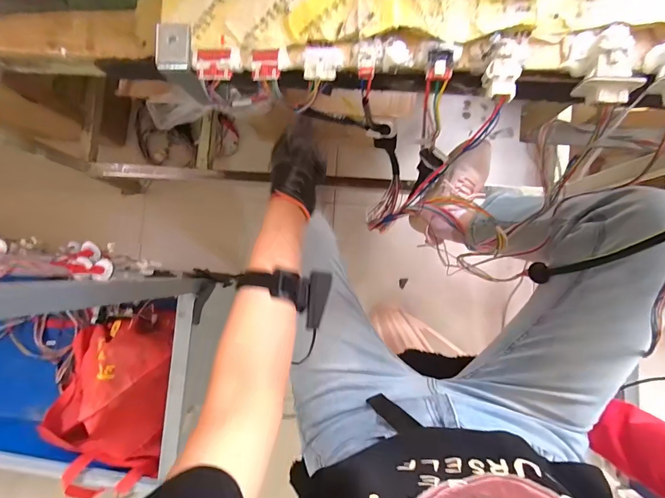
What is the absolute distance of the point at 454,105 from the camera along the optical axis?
1107 mm

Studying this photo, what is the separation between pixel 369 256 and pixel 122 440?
31.58 inches

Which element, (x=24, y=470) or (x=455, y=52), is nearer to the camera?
(x=455, y=52)

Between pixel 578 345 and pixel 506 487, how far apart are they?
0.273 meters

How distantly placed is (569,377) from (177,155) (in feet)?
3.810

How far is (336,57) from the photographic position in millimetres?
312

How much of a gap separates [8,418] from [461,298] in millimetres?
1493

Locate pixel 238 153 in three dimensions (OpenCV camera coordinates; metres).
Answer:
(-0.301, -0.305, 1.132)

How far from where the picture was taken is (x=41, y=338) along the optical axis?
3.349ft

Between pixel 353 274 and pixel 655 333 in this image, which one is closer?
pixel 655 333

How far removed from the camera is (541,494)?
23.8cm

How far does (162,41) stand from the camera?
0.325m

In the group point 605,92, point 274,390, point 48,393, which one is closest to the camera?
point 605,92

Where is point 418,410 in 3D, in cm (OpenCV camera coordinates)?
(10.8, 20.4, 44.8)

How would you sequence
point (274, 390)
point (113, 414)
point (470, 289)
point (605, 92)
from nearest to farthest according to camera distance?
point (605, 92) → point (274, 390) → point (113, 414) → point (470, 289)

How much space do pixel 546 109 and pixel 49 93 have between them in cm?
105.9

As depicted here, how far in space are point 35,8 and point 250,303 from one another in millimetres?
370

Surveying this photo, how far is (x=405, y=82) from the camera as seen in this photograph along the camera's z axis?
350 mm

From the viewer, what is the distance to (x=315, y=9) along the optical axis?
1.027 ft

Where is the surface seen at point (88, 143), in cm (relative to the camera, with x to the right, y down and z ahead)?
(-63.8, -27.6, 93.1)

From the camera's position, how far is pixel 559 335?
0.452 meters

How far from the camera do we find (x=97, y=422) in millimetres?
806
